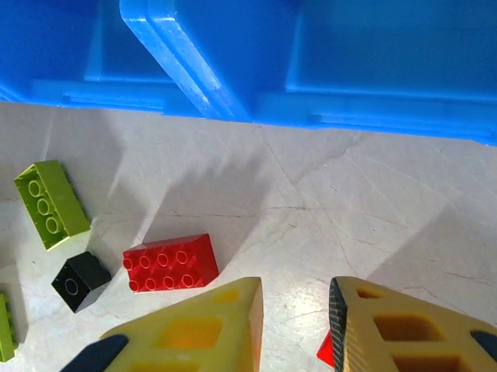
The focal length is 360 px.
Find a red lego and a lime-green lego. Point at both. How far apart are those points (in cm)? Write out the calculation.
Red lego: at (175, 264), depth ≈ 24.4 cm
Lime-green lego: at (54, 209), depth ≈ 28.0 cm
Offset across the image ≈ 11.2 cm
Depth offset = 28.0 − 24.4 = 3.6 cm
Total distance = √(offset across the image² + depth offset²) = √(11.2² + 3.6²) = 11.8 cm
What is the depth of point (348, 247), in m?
0.220
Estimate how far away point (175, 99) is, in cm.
18.2
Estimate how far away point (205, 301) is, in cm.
7.6
